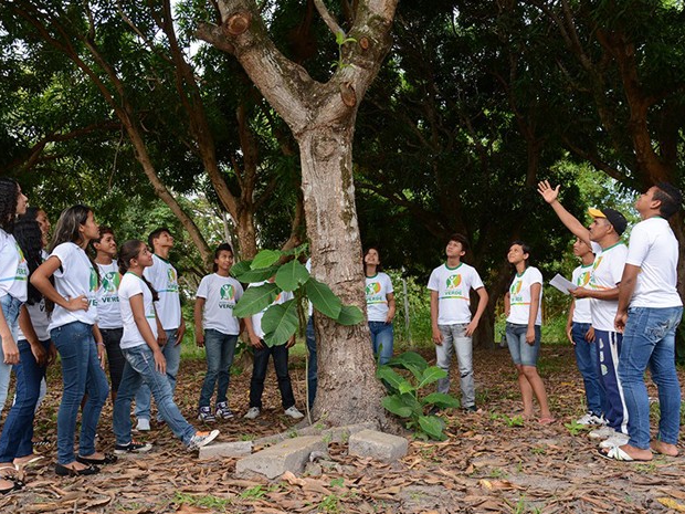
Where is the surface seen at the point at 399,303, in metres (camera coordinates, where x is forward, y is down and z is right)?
(25.10, 1.70, 2.08)

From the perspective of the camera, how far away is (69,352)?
4.41m

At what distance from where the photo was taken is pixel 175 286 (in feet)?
21.3

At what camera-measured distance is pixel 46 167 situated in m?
13.8

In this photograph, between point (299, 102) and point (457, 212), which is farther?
point (457, 212)

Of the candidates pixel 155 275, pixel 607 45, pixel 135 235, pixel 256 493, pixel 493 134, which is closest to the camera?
pixel 256 493

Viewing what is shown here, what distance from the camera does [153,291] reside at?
599 cm

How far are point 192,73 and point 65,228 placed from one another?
6.56 m

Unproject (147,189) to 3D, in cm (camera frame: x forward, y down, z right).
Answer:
(1442, -142, -410)

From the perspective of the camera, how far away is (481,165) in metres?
13.0

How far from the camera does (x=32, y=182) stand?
1273 cm

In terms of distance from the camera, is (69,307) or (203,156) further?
(203,156)

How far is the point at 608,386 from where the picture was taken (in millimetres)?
5281

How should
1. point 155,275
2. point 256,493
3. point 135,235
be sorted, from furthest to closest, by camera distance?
point 135,235, point 155,275, point 256,493

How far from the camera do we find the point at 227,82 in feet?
34.5

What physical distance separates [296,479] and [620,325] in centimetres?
252

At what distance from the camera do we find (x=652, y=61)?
320 inches

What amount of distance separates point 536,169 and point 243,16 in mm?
8347

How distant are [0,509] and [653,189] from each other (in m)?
4.56

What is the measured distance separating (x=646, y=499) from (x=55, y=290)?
378cm

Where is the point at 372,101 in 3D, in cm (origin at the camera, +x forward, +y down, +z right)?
(1256, -285, 56)

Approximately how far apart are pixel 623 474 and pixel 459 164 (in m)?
8.36

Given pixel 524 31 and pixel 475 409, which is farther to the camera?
pixel 524 31
